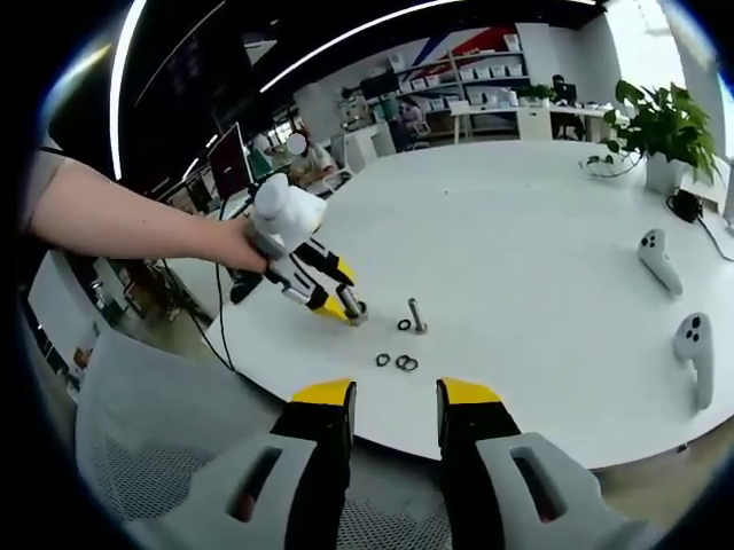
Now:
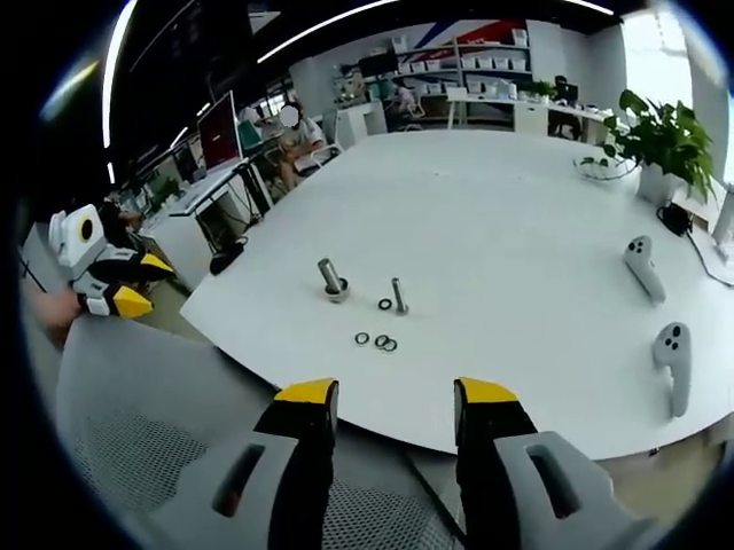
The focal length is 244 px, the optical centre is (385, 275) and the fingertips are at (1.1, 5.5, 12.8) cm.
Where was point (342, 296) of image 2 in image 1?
[361, 319]
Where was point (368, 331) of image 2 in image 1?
[389, 352]
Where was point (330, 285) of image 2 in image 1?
[349, 309]
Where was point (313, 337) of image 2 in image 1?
[335, 361]
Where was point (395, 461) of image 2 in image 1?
[419, 478]
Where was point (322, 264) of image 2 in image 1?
[340, 289]
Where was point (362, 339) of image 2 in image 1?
[383, 360]
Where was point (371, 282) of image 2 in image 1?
[389, 303]
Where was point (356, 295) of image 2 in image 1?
[375, 317]
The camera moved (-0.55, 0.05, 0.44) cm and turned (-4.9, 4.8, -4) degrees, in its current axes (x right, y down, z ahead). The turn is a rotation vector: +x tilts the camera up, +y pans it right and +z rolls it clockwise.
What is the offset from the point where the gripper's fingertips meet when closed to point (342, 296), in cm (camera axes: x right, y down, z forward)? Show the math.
Match in image 1: (361, 319)
Lens distortion: small
Corrected for the turn = (361, 319) rotated by (4.9, -4.8, 4) degrees = (338, 296)
Shift in x = 338 - 342 = -4 px, too small to triangulate
Depth by eye: about 35.2 cm
Right of the camera = (x - centre x) * depth / focal length = (342 - 385) * 35.2 / 244 = -6.2 cm
Down from the camera = (y - centre y) * depth / focal length = (296 - 275) * 35.2 / 244 = 3.0 cm
Offset = (right, down, depth) - fingertips = (-6.2, 3.0, 35.2) - (1.1, 5.5, 12.8) = (-7.3, -2.5, 22.4) cm
Between the fingers? no
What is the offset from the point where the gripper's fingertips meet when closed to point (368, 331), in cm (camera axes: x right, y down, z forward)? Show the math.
Match in image 1: (389, 352)
Lens distortion: small
Corrected for the turn = (389, 352) rotated by (4.9, -4.8, 4) degrees = (364, 329)
Shift in x = 364 - 368 = -4 px, too small to triangulate
Depth by eye: about 30.9 cm
Right of the camera: about -2.1 cm
Down from the camera: about 7.3 cm
Offset = (right, down, depth) - fingertips = (-2.1, 7.3, 30.9) - (1.1, 5.5, 12.8) = (-3.2, 1.8, 18.1) cm
Between the fingers? no
